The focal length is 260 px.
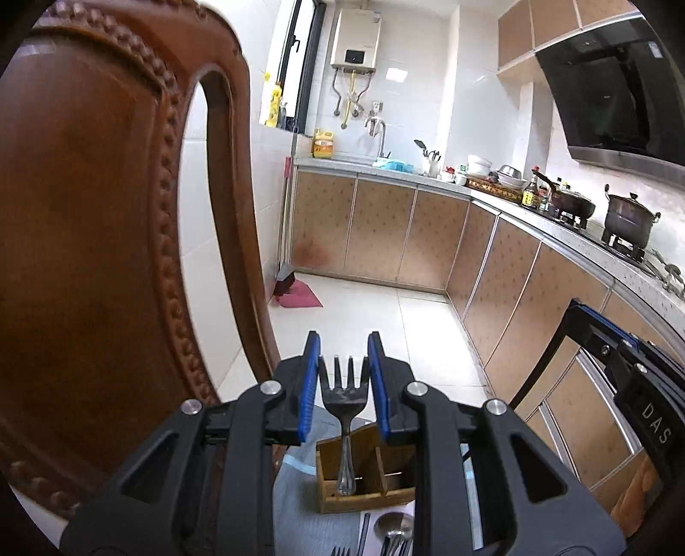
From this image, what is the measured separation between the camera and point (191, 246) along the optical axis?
0.658 meters

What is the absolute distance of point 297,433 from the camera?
6.4 centimetres

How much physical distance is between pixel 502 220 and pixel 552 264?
1.594ft

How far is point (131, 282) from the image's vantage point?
116mm

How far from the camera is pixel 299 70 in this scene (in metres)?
1.611

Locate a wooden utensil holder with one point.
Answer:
(385, 498)

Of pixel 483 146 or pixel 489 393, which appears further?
pixel 483 146

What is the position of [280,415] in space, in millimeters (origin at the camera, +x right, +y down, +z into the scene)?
(-19, 44, 69)

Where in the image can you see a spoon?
(392, 526)

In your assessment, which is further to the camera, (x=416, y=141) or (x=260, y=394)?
(x=416, y=141)

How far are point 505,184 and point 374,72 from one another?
53.27 inches

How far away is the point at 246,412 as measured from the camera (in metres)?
0.066

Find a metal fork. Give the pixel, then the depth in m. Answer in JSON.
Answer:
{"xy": [345, 398], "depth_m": 0.103}

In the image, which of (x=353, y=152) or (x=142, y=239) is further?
(x=353, y=152)

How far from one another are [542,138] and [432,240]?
1.186 metres

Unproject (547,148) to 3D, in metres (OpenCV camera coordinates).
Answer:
(1.489, -0.893, 1.316)

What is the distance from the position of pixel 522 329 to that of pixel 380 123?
5.716 feet

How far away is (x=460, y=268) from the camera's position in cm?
165.3

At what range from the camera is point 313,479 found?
328 millimetres

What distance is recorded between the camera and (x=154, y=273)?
0.135 metres
